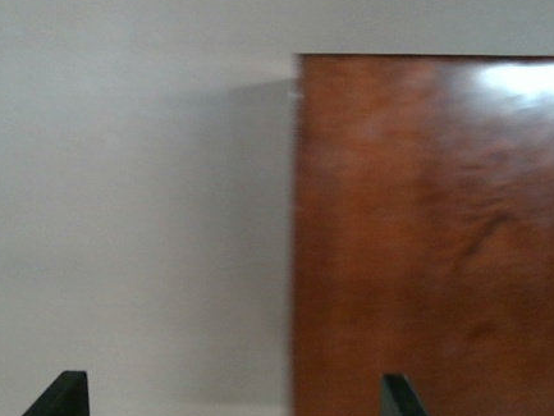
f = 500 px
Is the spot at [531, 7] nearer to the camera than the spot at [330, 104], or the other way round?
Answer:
spot at [330, 104]
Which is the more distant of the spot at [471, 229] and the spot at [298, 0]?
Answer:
spot at [298, 0]
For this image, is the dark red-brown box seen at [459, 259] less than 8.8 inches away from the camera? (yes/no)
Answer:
No.
